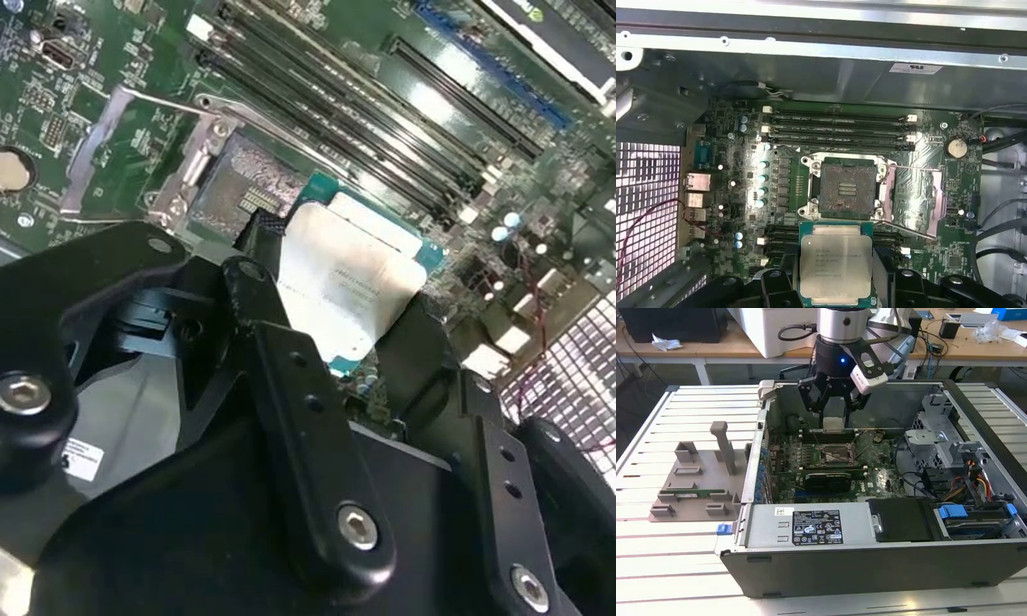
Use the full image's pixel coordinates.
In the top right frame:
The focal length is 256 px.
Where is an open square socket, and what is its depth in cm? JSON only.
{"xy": [846, 186], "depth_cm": 27.3}
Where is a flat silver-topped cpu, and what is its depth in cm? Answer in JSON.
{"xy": [834, 259], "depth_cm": 15.2}
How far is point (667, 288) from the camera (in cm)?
21.8
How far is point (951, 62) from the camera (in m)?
0.12
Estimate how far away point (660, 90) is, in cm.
16.5
